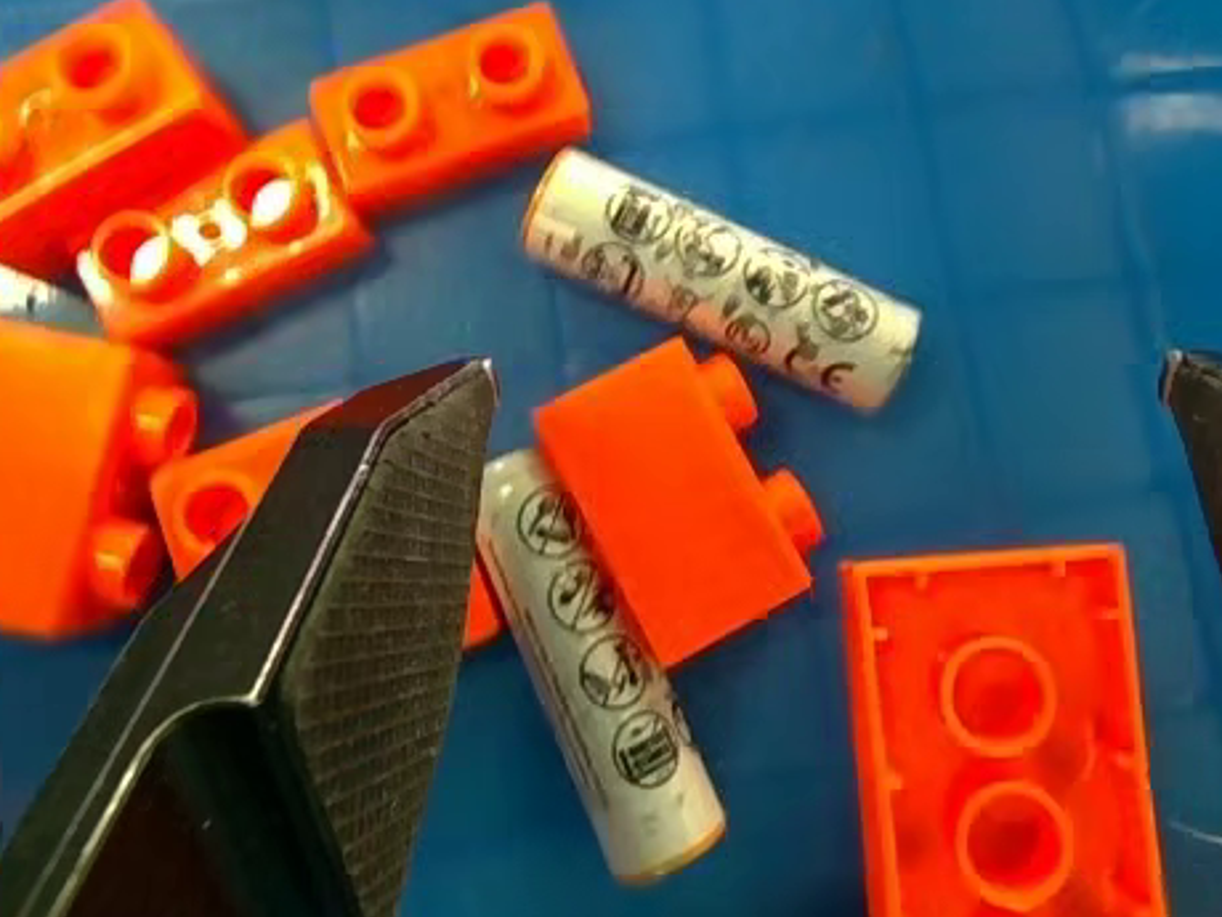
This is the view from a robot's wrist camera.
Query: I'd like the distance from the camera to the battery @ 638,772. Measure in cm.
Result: about 11 cm
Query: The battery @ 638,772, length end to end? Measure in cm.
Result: about 5 cm
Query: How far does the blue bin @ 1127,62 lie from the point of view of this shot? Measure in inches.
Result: about 6 in
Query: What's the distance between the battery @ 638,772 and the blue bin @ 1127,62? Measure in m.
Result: about 0.11 m
